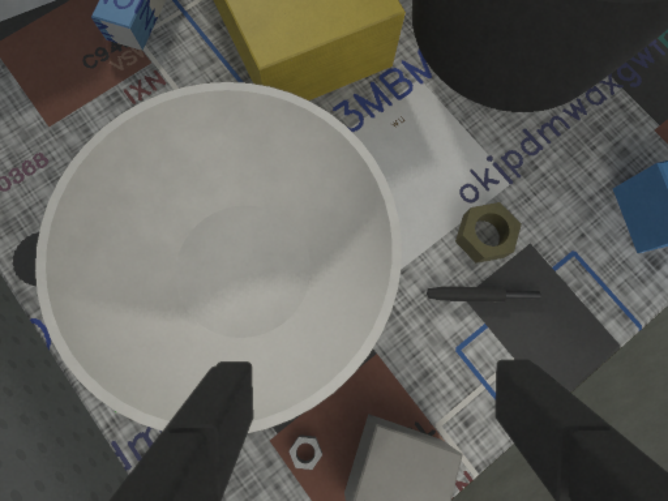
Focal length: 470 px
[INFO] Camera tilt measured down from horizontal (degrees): 77 degrees
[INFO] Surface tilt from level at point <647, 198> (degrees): 90 degrees
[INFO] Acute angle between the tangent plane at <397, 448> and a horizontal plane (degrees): 0 degrees
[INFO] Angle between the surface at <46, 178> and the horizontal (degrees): 0 degrees
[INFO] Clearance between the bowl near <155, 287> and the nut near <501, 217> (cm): 5cm
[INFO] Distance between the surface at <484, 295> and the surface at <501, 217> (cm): 4cm
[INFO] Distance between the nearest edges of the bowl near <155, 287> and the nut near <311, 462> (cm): 3cm
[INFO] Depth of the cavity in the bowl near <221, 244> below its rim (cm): 5cm
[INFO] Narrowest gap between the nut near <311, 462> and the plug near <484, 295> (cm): 8cm
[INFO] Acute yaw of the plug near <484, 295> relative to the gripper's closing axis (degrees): 1 degree
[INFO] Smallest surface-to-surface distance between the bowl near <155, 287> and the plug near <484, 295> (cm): 4cm
